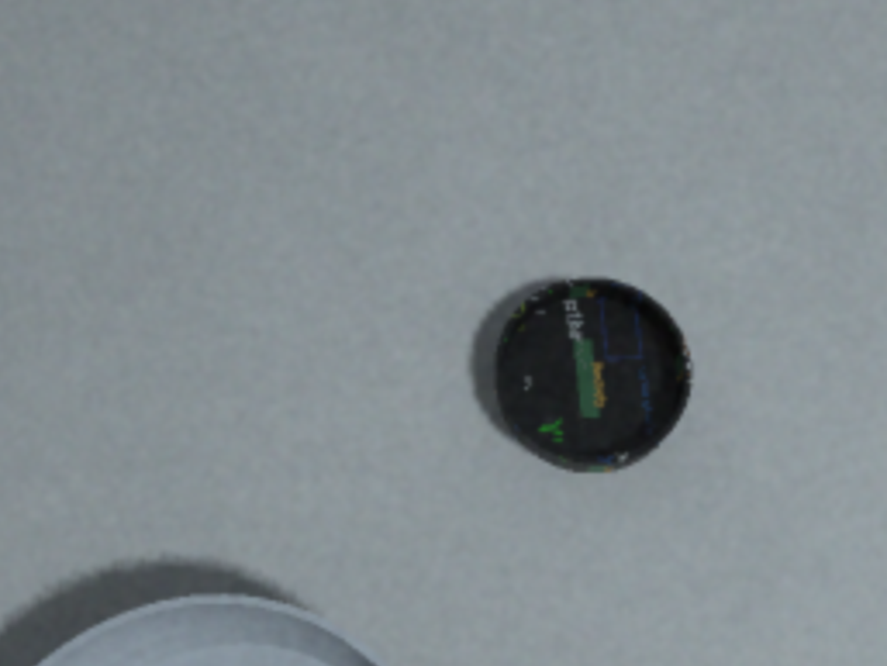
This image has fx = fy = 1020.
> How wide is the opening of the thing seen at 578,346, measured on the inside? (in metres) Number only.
0.061
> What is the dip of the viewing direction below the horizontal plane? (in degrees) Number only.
69
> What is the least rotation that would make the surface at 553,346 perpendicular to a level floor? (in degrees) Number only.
90
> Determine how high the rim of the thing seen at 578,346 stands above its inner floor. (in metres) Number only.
0.012
